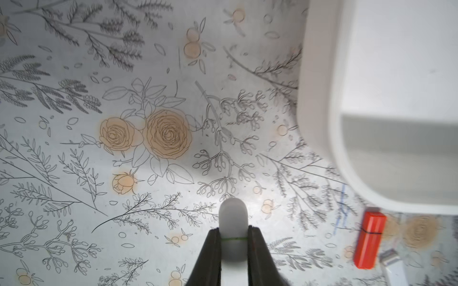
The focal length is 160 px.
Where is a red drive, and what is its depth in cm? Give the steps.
Location: (374, 219)
Opposite edges: (362, 269), (376, 212)
Size in the image = sqrt((376 - 362)**2 + (269 - 212)**2) = 59 px
Physical size ~ 5.7 cm
Distance = focal length * physical size / size in the image = 160 * 5.7 / 59 = 15.5 cm
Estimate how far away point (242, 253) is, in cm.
7.0
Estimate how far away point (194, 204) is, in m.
0.144
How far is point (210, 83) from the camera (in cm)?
12.6
